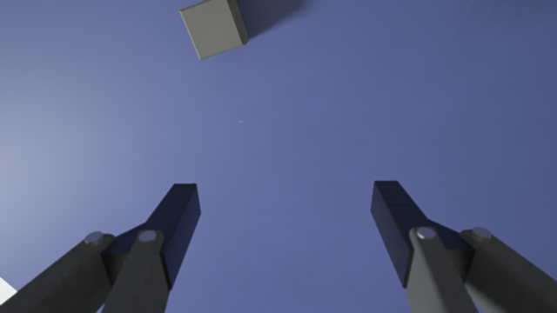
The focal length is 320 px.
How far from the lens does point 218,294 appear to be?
0.30 metres

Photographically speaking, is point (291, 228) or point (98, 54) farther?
point (291, 228)

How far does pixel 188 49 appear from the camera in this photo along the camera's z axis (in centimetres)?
20.4

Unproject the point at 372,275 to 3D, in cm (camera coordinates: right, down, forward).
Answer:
(8.3, 10.6, 28.5)

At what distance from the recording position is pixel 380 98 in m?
0.21

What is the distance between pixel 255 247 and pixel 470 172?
179mm

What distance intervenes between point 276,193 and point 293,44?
0.364ft

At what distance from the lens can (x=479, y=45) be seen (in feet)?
0.66

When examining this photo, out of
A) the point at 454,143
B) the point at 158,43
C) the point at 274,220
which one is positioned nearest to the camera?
the point at 158,43

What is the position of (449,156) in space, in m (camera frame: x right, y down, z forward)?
(0.125, 0.000, 0.233)

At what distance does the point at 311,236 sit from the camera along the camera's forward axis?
0.27 metres

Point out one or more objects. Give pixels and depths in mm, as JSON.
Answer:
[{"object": "cube", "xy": [214, 27], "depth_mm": 172}]

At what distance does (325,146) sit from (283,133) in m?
0.03

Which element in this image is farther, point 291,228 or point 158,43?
point 291,228

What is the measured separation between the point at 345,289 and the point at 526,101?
207mm

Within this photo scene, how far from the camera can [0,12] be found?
0.20 meters

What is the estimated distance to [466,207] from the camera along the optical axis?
0.828 ft

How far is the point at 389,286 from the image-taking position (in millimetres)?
291
